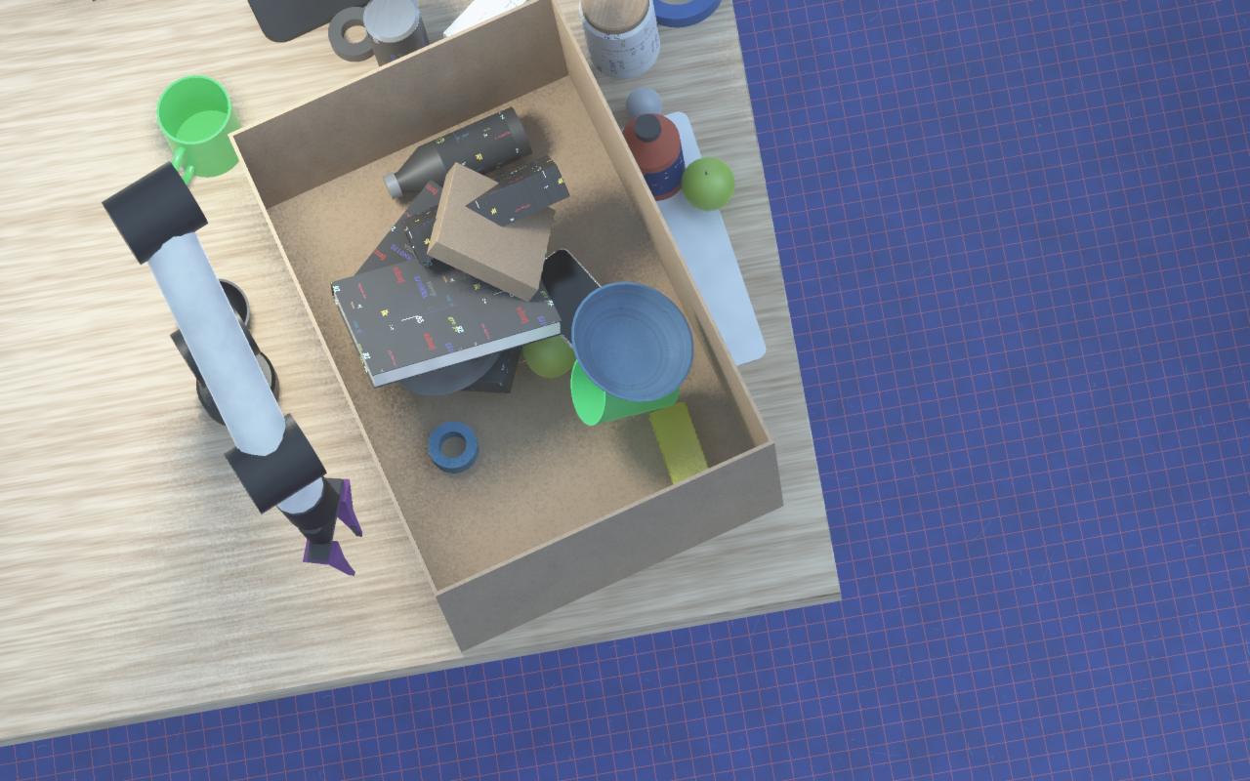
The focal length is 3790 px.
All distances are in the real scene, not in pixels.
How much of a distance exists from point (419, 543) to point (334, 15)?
0.672m

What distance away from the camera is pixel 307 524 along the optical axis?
382.5cm

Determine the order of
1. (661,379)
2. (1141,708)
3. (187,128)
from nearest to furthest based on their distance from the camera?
(661,379), (187,128), (1141,708)

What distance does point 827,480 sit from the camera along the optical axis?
5.160m

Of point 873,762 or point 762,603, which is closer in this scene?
point 762,603

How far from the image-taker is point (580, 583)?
13.855ft

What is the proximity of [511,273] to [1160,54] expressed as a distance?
4.773 ft

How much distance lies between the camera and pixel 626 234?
441.1 centimetres

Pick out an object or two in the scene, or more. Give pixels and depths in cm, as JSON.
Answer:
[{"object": "box", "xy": [487, 241], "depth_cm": 423.5}, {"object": "bowl", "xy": [632, 342], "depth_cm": 423.2}]

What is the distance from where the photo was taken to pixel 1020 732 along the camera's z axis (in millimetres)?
5019

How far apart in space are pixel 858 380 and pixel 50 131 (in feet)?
4.108

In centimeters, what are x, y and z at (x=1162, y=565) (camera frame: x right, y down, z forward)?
(72.1, 23.5, 508.0)

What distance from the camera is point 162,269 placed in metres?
3.636

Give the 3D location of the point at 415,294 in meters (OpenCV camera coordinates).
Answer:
(-0.236, -0.108, 4.262)

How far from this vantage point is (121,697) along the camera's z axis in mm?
4277

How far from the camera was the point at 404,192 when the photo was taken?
14.503 feet

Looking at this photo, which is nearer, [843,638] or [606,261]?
[606,261]

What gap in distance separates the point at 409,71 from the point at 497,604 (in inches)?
24.49
